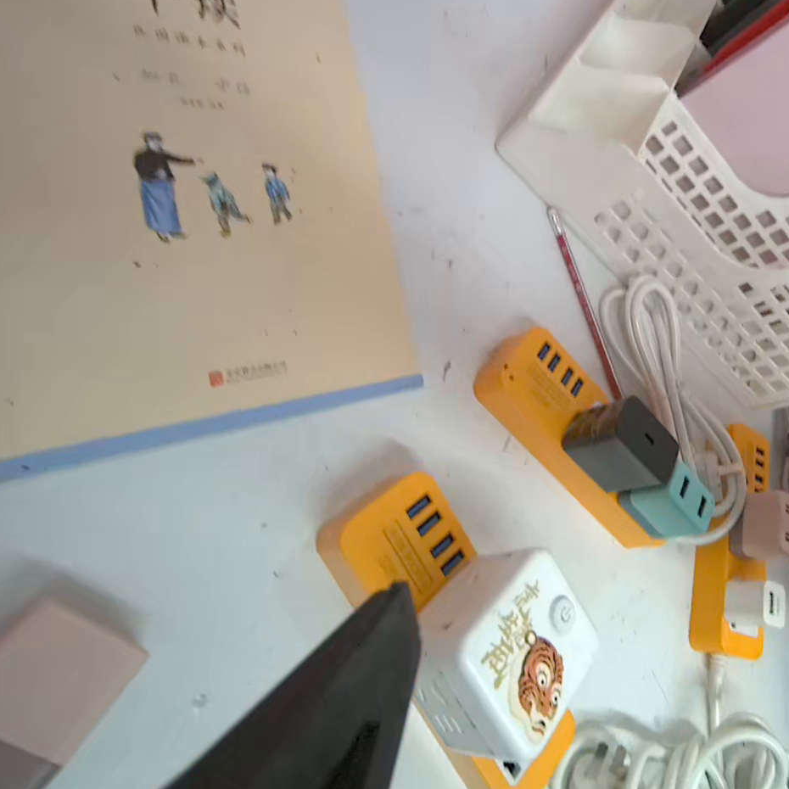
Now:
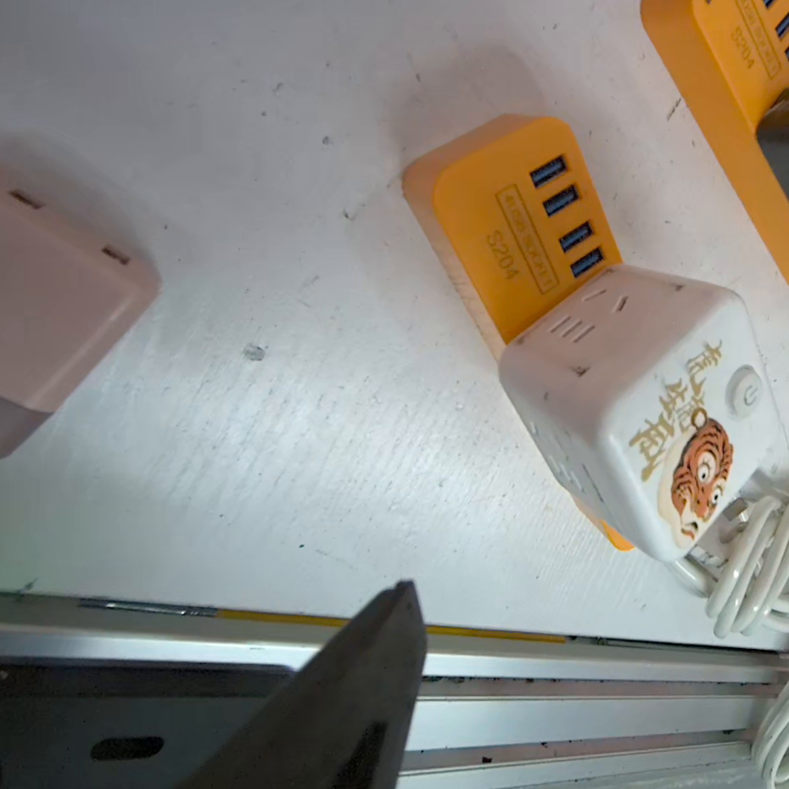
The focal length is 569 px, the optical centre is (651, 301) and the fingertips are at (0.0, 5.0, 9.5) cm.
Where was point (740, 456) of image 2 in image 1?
[569, 664]
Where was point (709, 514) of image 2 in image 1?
[553, 715]
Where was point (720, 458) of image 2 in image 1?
[553, 666]
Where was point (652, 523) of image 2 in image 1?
[507, 726]
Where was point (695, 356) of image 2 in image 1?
[520, 594]
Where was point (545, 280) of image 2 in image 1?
[422, 581]
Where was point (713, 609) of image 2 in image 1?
out of view
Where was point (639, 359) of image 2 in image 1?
[482, 604]
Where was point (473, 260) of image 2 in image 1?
[369, 579]
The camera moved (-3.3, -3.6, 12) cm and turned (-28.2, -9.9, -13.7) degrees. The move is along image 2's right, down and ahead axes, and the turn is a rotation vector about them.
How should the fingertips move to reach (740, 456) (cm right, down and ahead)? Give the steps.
In image 1: (569, 664)
Lens distortion: small, but non-square pixels can throw off triangulation
Depth by eye ~ 16.7 cm
Right of the camera ~ 2.6 cm
Down from the camera ~ 4.3 cm
Offset = (right, down, depth) - fingertips = (2.6, 4.3, 16.7) - (0.0, 5.0, 9.5) = (2.6, -0.7, 7.2) cm
Would closing now pinch that exact spot? no
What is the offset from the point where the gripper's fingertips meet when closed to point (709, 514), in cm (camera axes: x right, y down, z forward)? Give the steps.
In image 1: (553, 715)
Lens distortion: small, but non-square pixels can throw off triangulation
Depth by eye ~ 16.2 cm
Right of the camera ~ 1.7 cm
Down from the camera ~ 5.7 cm
Offset = (right, down, depth) - fingertips = (1.7, 5.7, 16.2) - (0.0, 5.0, 9.5) = (1.7, 0.7, 6.7) cm
Would closing now pinch that exact spot? no
